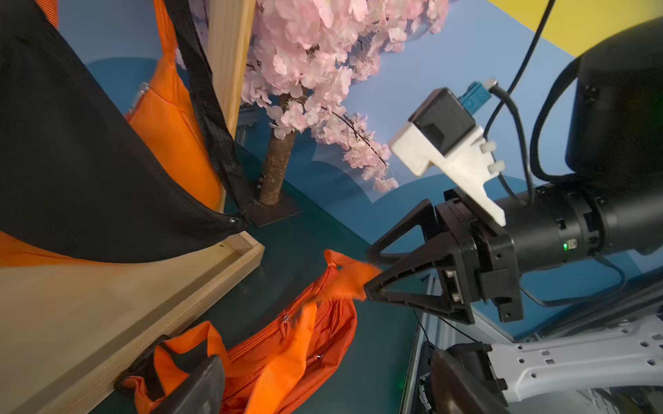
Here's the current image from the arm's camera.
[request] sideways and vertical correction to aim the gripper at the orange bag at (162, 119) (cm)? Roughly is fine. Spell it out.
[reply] left by eighteen centimetres and up by seven centimetres
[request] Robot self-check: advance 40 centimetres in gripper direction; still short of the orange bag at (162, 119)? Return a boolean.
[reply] false
